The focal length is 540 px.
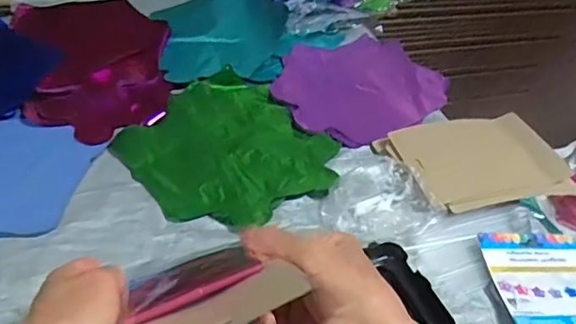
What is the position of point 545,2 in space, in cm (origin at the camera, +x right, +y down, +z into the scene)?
(95.4, -59.2, 200.2)

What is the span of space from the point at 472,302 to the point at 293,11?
1.735 feet

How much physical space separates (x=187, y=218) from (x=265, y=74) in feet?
0.958

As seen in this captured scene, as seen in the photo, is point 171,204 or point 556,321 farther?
point 171,204

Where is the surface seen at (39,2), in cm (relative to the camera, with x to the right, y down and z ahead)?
(-40.5, -26.0, 87.8)

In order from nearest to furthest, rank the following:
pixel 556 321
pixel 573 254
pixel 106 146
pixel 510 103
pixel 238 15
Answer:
pixel 556 321, pixel 573 254, pixel 106 146, pixel 238 15, pixel 510 103

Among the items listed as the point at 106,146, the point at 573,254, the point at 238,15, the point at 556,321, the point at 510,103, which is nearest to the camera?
the point at 556,321

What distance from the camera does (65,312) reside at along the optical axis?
0.939 feet

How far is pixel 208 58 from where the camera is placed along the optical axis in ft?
2.527

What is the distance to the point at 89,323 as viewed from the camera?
0.950ft

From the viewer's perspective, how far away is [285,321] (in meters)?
0.369

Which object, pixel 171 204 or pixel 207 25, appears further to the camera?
pixel 207 25

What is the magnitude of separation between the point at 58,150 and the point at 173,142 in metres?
0.128

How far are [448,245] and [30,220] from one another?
0.420m

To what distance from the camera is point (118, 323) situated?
307 mm

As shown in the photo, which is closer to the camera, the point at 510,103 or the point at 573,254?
the point at 573,254

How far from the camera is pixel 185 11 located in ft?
3.012

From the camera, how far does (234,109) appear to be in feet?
2.303

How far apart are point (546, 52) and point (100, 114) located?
1902 millimetres

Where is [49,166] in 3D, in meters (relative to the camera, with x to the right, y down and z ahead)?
(-0.262, 0.005, 0.593)

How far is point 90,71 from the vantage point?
2.405ft

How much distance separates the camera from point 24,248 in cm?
51.0

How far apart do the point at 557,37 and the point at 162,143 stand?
1.865 m
